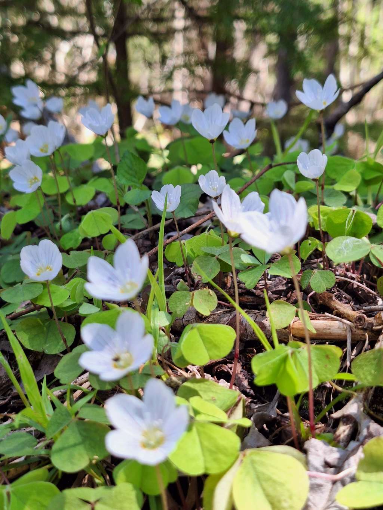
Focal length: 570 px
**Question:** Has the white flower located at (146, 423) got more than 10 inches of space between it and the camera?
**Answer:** No

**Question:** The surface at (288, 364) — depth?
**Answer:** 16.6 centimetres

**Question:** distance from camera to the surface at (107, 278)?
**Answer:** 17.0 centimetres

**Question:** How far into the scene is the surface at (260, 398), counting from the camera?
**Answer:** 20.1 centimetres

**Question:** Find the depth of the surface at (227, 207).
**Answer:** 18.7 centimetres

